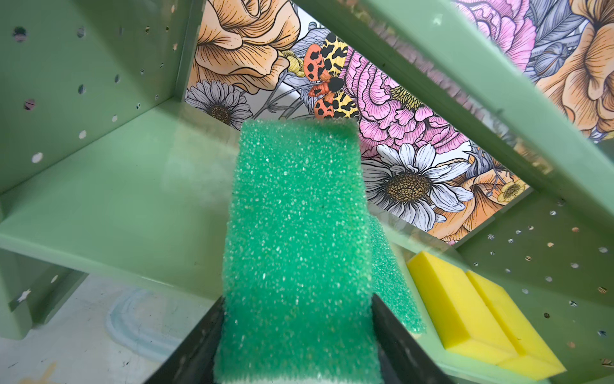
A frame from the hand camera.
which is nearer, the bright-green-topped sponge seen at (x=296, y=216) or the spot at (x=526, y=325) bright-green-topped sponge seen at (x=296, y=216)
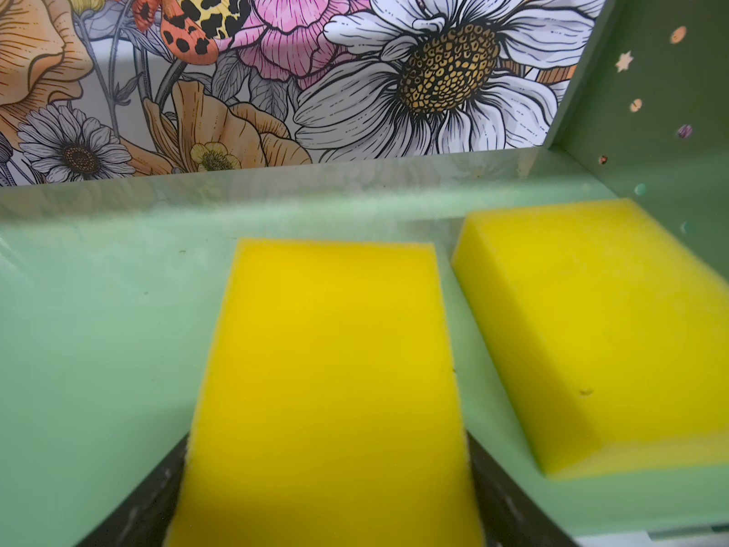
which is nearer, the spot at (x=666, y=234) or the spot at (x=93, y=168) spot at (x=666, y=234)
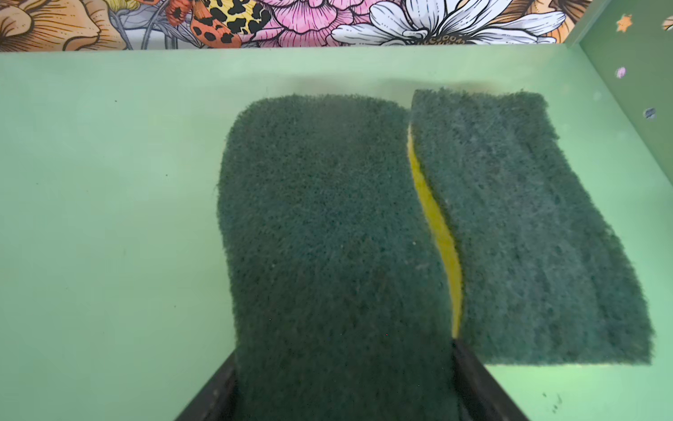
which is nearer, the resting sponge seen at (x=524, y=231) or the held sponge seen at (x=328, y=231) held sponge
